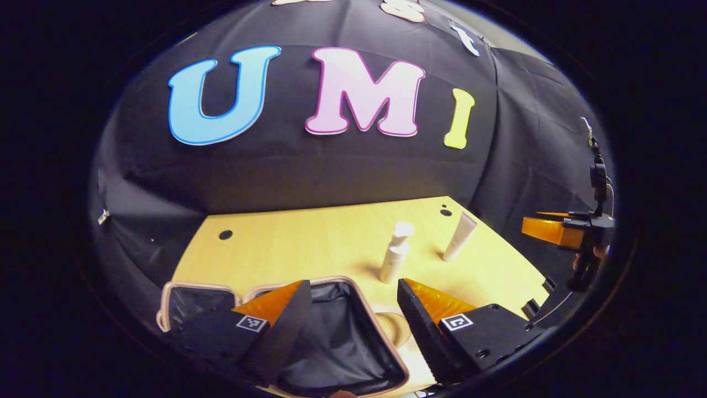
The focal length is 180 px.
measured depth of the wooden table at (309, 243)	48.0 cm
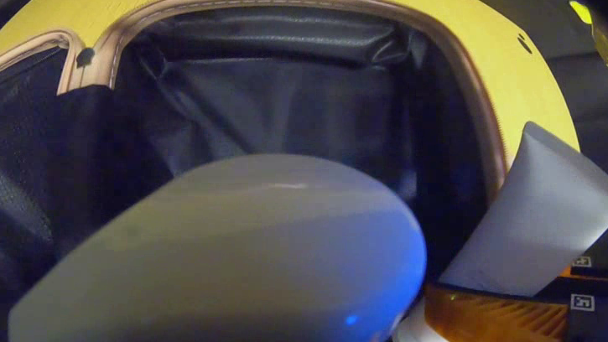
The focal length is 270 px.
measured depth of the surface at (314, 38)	16.8 cm
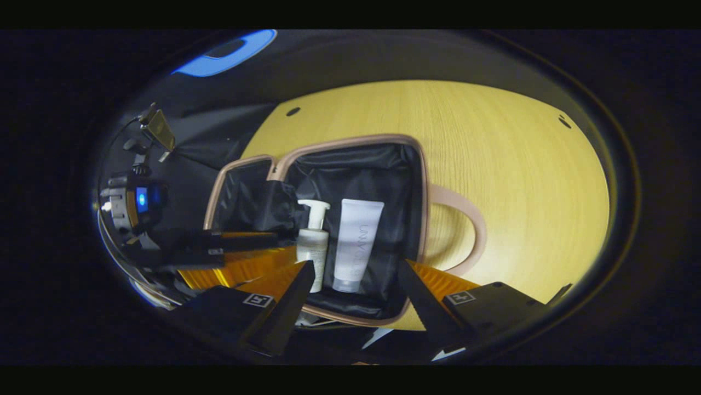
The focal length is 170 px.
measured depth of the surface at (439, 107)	23.7 cm
